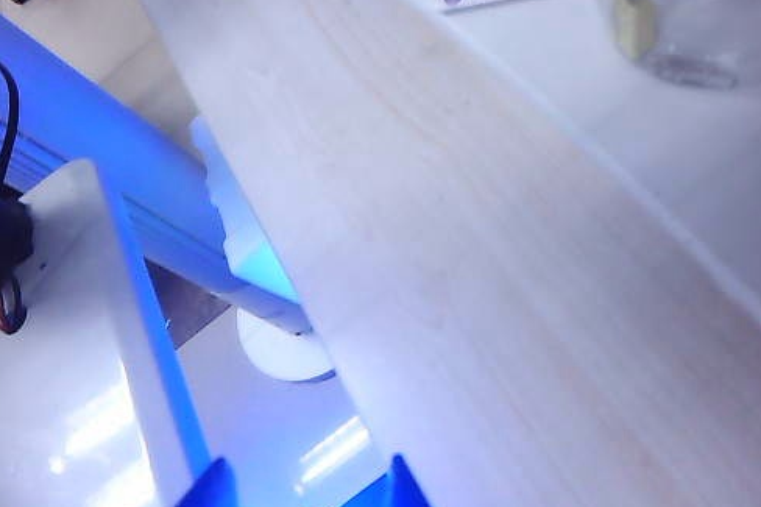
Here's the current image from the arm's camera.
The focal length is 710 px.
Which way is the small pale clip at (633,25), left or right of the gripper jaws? Pretty sure it's right.
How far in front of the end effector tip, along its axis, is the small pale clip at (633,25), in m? Looks like 0.22 m.
